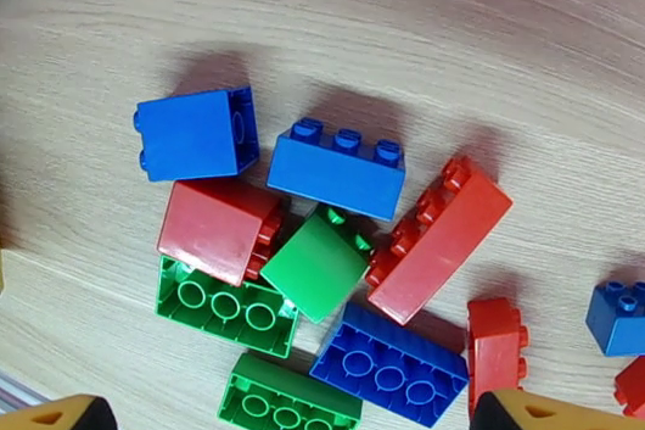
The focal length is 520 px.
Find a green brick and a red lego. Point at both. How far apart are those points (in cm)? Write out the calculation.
Green brick: at (315, 269), depth ≈ 19.4 cm
Red lego: at (460, 208), depth ≈ 17.5 cm
Offset across the image ≈ 5.6 cm
Depth offset = 19.4 - 17.5 = 1.9 cm
Straight-line distance = √(offset across the image² + depth offset²) = √(5.6² + 1.9²) = 5.9 cm
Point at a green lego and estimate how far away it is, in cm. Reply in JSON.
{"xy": [271, 401], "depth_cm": 22.3}
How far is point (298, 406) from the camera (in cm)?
22.1
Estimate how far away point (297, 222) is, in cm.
22.0
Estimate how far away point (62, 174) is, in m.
0.24
